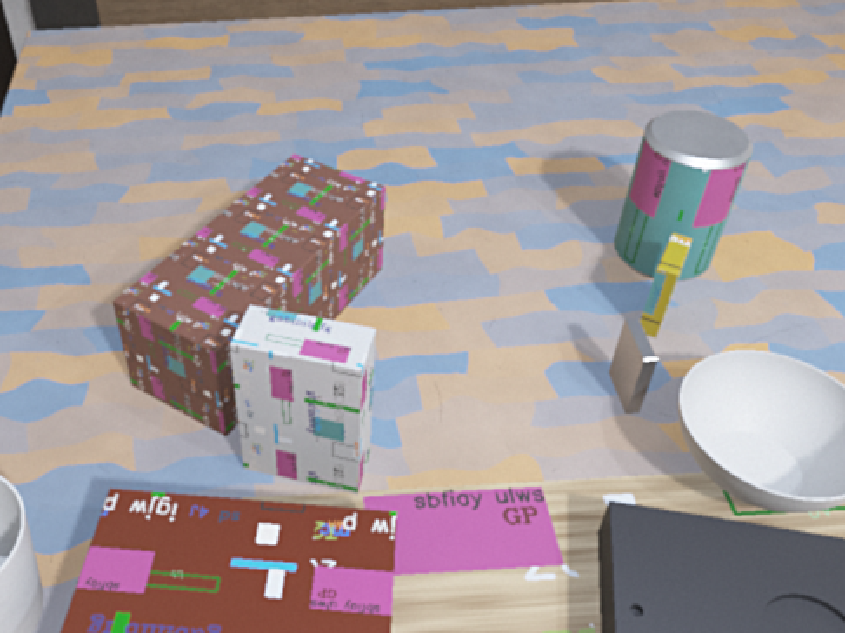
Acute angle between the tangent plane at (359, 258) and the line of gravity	0 degrees
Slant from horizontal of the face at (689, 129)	0 degrees
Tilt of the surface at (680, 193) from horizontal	90 degrees
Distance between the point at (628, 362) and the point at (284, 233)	24 centimetres
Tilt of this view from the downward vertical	47 degrees
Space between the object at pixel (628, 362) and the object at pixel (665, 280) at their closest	4 centimetres
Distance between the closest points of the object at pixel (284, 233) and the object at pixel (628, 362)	18 centimetres
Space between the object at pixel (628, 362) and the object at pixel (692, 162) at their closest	10 centimetres
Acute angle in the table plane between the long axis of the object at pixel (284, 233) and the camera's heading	25 degrees
